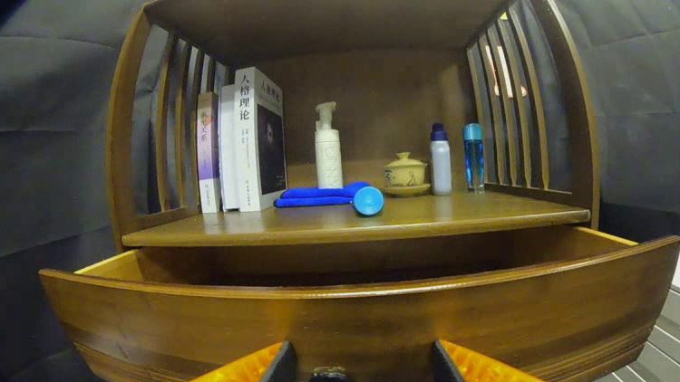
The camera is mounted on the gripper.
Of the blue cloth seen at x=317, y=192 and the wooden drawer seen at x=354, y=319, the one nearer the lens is the wooden drawer.
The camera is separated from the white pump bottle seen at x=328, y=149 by 500 mm.
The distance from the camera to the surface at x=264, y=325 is 134 mm.
